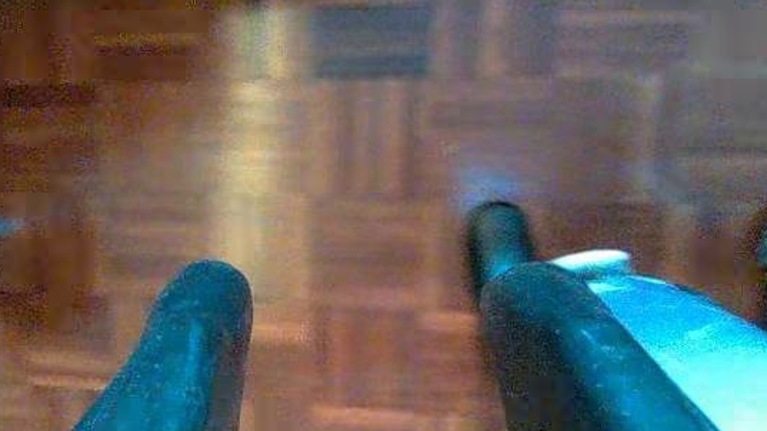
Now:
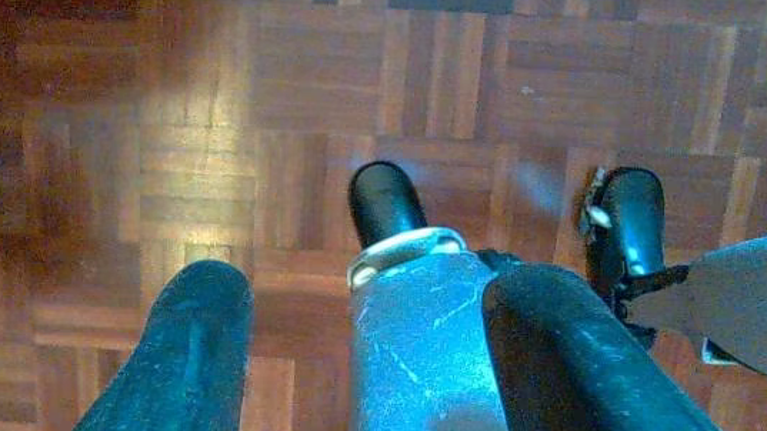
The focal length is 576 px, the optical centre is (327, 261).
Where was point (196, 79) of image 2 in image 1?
[148, 152]
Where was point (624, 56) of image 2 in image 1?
[546, 110]
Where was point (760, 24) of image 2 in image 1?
[683, 71]
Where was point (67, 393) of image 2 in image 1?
[61, 428]
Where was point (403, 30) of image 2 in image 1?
[330, 98]
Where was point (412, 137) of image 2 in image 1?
[344, 198]
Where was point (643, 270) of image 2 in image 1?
hidden
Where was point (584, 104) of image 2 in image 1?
[509, 159]
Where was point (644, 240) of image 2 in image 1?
hidden
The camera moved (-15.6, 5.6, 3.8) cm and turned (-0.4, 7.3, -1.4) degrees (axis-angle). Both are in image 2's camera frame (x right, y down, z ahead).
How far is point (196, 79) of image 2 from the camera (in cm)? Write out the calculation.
In image 1: (148, 152)
Lens distortion: small
With the camera's turn undone = (148, 152) rotated by (0.4, -7.3, 1.4) degrees = (66, 137)
Shift in x = 66 - 196 = -130 px
Pixels from centre = 66 - 327 = -261 px
Depth = (focal length × move right - pixels from centre × move ahead) / shift = (576 × (-15.6) - (-261) × 3.8) / (-130) = (-8985.6 - (-991.8)) / (-130) = -7993.8 / (-130) = 61.5 cm
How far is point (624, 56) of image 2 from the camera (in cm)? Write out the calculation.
In image 1: (546, 110)
Lens distortion: small
With the camera's turn undone = (546, 110) rotated by (0.4, -7.3, 1.4) degrees = (469, 116)
Shift in x = 469 - 624 = -155 px
Pixels from centre = 469 - 327 = 142 px
Depth = (focal length × move right - pixels from centre × move ahead) / shift = (576 × (-15.6) - 142 × 3.8) / (-155) = (-8985.6 - 539.6) / (-155) = -9525.2 / (-155) = 61.5 cm
